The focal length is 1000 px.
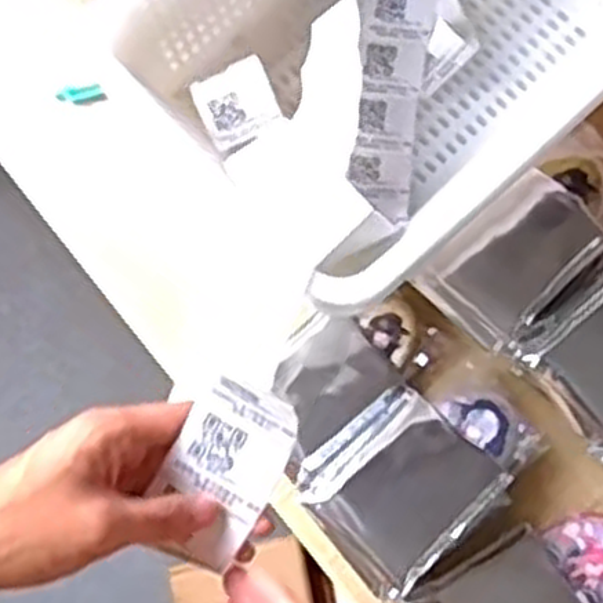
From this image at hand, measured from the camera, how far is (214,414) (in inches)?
18.36

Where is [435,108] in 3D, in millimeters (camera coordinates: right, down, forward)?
(98, -141, 729)

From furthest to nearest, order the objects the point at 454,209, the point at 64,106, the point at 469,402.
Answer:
the point at 64,106 > the point at 469,402 > the point at 454,209

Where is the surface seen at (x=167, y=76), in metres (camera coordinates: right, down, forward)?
(-0.097, -0.164, 0.721)

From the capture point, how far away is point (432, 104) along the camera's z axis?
2.392 feet

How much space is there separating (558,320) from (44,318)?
1.016m

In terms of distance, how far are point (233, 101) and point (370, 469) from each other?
0.876 feet

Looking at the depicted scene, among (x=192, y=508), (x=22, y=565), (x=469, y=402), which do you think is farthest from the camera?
(x=469, y=402)

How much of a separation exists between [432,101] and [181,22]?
0.190m

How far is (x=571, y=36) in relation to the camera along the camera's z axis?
728 millimetres

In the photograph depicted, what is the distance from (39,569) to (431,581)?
1.169 ft

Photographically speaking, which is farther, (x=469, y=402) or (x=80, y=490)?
(x=469, y=402)

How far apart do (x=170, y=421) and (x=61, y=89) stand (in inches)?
15.95

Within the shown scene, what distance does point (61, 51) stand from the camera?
778 millimetres

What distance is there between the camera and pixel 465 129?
727mm

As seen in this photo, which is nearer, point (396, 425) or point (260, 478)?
point (260, 478)

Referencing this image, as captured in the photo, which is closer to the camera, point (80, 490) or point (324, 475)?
point (80, 490)

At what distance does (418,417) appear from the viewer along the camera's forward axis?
0.694 meters

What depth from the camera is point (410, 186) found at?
2.323 feet

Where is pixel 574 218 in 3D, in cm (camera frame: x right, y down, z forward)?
(19.0, -5.8, 70.0)

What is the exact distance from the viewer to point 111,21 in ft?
2.132

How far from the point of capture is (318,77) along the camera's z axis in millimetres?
677

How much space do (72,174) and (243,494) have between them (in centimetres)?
38.9
